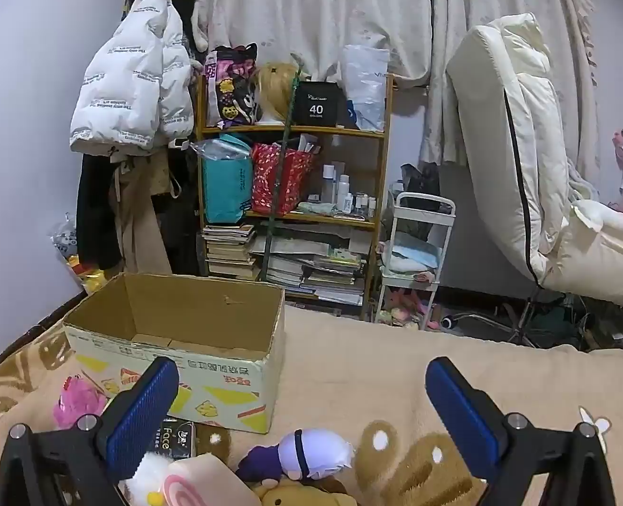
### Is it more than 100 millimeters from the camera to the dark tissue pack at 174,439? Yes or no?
yes

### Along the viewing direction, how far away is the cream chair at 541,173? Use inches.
21.0

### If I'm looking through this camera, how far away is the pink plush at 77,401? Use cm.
20.5

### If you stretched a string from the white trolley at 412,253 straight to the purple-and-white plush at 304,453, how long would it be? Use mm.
841

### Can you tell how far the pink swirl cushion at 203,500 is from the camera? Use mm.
148

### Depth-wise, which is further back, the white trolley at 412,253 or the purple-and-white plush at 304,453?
white trolley

